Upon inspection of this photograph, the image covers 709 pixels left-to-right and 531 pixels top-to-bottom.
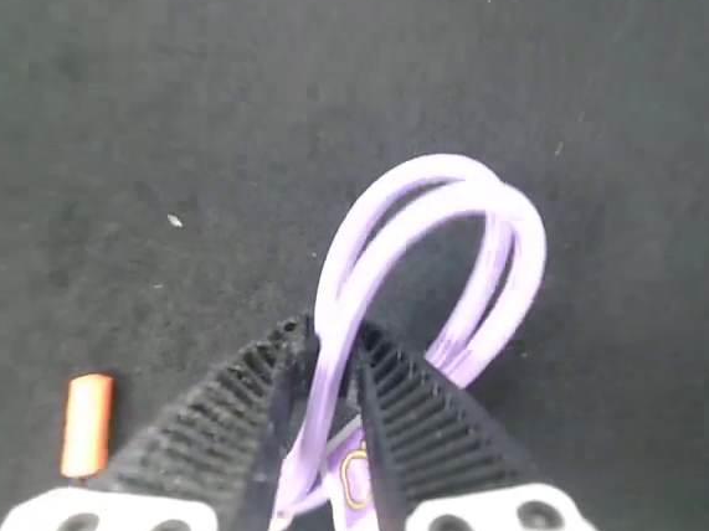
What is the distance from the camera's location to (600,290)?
15.0 cm

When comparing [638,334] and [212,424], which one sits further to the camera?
[638,334]

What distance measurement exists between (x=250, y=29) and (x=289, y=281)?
0.071m

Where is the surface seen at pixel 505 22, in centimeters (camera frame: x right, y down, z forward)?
(4.2, -6.7, 15.4)

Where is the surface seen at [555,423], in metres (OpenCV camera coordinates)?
(0.054, 0.043, 0.150)

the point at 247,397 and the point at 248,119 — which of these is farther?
the point at 248,119

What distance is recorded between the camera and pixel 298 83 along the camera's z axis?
15.7cm

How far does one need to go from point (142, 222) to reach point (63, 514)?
0.095 m

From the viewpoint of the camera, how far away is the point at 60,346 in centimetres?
15.8

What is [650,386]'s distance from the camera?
148mm

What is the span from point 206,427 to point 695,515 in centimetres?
13.4

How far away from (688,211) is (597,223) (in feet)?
0.081

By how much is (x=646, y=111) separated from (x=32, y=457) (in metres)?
0.194

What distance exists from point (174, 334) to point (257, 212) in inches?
1.60

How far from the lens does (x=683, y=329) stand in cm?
14.8

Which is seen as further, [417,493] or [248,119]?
[248,119]

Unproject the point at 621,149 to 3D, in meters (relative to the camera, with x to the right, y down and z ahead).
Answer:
(0.073, -0.032, 0.151)

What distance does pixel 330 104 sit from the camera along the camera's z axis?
6.14 inches

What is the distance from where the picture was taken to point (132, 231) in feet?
0.518

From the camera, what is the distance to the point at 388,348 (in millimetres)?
122

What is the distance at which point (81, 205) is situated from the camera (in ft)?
0.522
